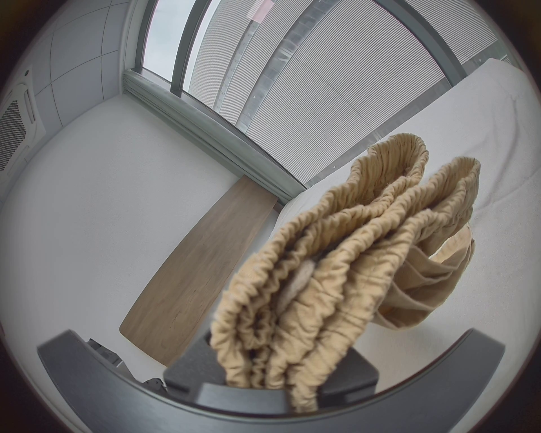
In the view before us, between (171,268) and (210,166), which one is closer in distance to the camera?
(171,268)

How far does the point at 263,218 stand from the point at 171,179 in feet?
2.67

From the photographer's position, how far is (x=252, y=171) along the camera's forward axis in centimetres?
119.8

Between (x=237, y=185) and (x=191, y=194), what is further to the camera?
(x=237, y=185)

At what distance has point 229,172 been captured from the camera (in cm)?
131.6

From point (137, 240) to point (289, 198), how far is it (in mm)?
1205

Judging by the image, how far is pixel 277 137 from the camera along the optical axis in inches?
40.47

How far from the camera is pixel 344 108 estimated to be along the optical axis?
690mm

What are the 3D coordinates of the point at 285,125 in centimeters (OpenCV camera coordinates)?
(11.2, -65.4, 93.8)

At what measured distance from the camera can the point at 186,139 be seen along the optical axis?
119.9 centimetres

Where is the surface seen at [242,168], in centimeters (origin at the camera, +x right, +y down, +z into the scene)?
(-23.3, -42.0, 120.6)

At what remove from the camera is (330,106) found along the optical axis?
72.0 centimetres

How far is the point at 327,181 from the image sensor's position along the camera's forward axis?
2.924 ft

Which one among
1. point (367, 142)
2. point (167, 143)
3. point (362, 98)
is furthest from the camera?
point (167, 143)

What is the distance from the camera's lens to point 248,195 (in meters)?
1.22

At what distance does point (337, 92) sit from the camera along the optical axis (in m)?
0.64

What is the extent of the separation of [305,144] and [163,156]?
1.16 metres

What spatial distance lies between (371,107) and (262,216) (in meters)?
1.08

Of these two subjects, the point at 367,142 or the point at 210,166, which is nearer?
the point at 367,142

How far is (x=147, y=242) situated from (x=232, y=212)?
631mm

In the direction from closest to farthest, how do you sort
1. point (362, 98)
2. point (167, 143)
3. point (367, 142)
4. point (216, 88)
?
point (362, 98), point (367, 142), point (216, 88), point (167, 143)

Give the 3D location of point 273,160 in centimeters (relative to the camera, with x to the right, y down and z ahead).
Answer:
(3.3, -48.2, 118.9)

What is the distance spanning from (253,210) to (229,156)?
50.4 cm
